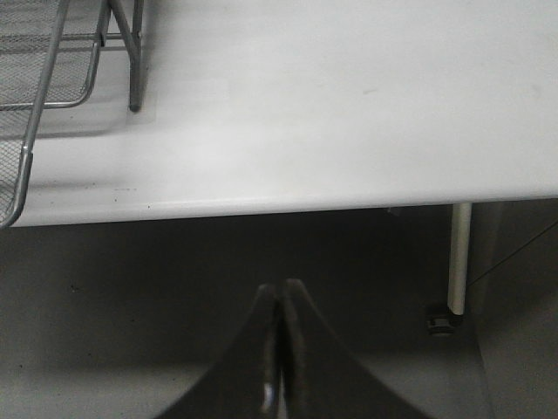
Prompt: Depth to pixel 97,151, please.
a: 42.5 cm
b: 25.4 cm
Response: a

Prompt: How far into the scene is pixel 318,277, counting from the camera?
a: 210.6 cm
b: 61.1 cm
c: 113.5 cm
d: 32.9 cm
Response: c

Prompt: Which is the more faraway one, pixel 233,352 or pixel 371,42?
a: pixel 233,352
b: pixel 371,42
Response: b

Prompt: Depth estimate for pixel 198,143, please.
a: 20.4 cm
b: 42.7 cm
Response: b

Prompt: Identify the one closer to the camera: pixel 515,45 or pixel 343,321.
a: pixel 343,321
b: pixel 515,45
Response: b

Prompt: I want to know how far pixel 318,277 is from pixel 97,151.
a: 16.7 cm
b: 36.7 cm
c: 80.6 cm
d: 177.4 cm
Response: c

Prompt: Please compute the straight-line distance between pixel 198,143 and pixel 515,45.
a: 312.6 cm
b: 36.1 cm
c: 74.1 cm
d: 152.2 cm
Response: b

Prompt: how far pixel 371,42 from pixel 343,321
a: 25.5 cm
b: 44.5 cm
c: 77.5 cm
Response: c

